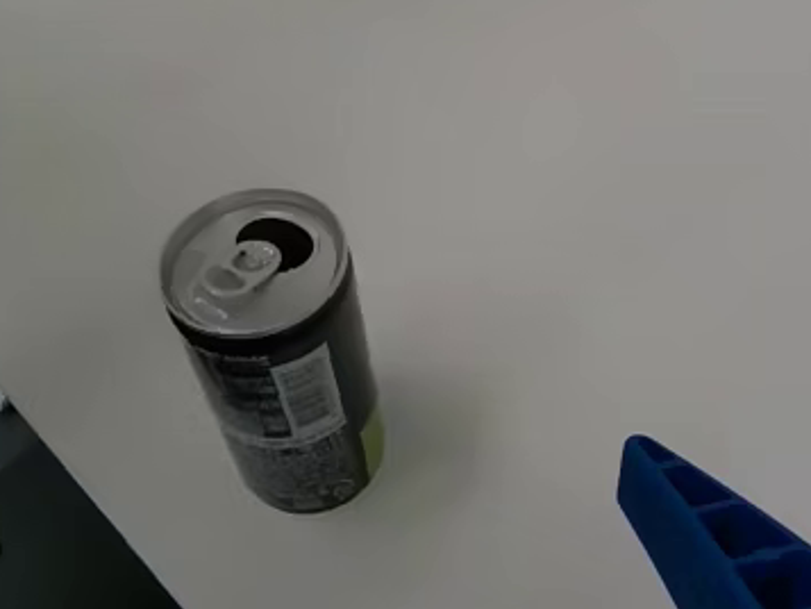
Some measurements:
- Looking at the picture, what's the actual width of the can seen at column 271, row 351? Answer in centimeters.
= 5.0
